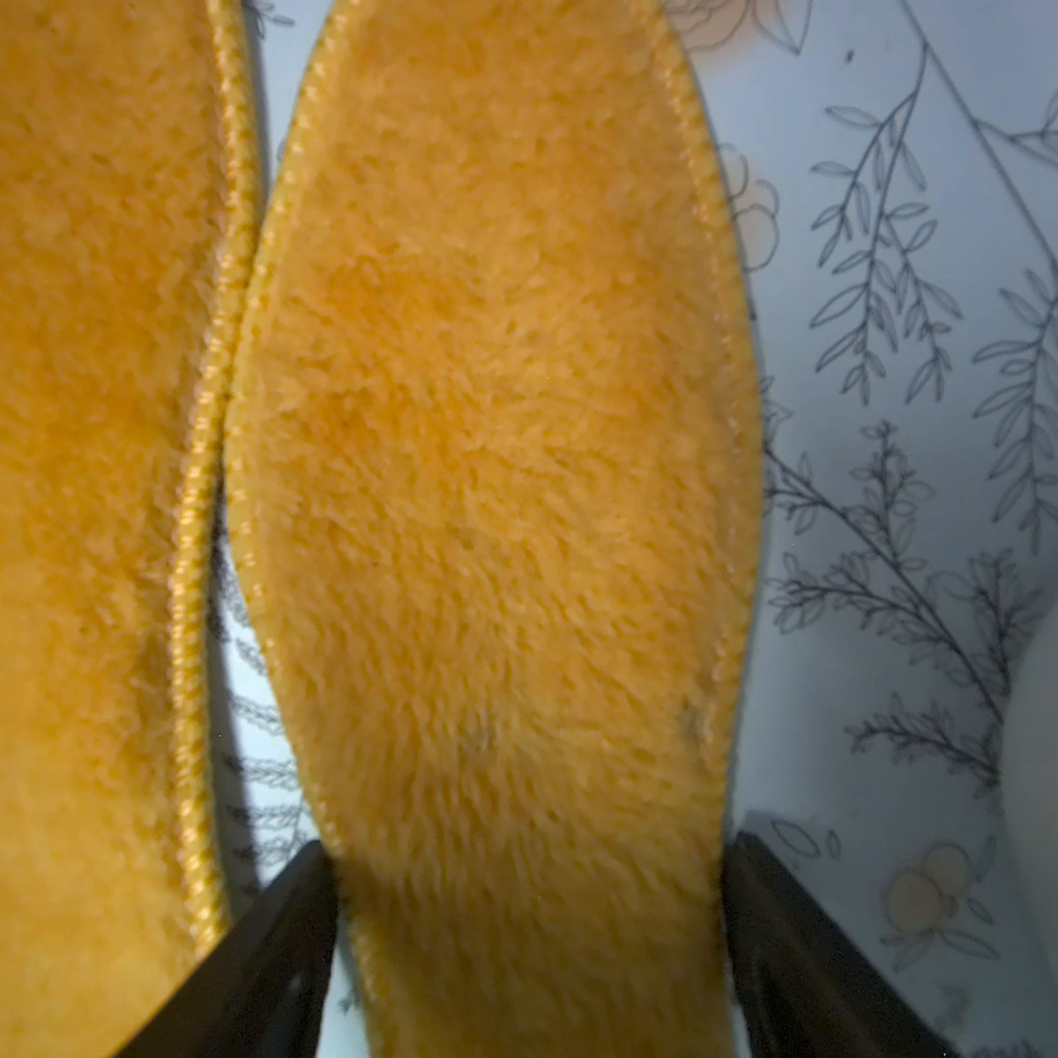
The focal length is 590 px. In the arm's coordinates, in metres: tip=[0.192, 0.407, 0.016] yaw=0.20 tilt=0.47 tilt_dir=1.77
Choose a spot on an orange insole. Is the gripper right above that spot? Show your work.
Orange insole: pixel (495, 457)
Where the gripper would land: (528, 871)
Offset right in the picture ≈ -0.006 m
Offset up in the picture ≈ 0.062 m
Picture right, in the arm's axes = (cos(yaw), sin(yaw)) = (cos(0.20), sin(0.20)) = (0.980, 0.199)
Picture up, in the arm's axes = (-sin(yaw), cos(yaw)) = (-0.199, 0.980)
Move = offset right * picture right + offset up * picture up = -0.006 * (0.980, 0.199) + 0.062 * (-0.199, 0.980) = (-0.018, 0.060) m
Target = tip + move = (0.192, 0.407) + (-0.018, 0.060) = (0.174, 0.467) m
Distance to move = sqrt((-0.018)^2 + 0.060^2) = 0.063 m
Lined up (within 0.02 m)? 0.063 >= 0.02, so no
